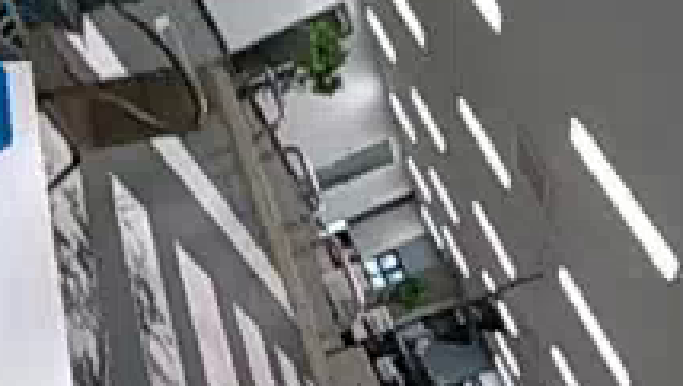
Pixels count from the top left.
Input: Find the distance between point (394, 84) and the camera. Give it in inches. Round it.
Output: 286 inches.
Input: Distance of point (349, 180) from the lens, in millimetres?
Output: 7412 millimetres or so.
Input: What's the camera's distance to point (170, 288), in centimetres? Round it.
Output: It's about 356 centimetres away.
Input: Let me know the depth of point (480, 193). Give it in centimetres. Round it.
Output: I'd say 730 centimetres.
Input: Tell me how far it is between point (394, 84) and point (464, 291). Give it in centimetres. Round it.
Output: Straight line: 234 centimetres.
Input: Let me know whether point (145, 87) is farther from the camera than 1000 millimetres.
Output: Yes
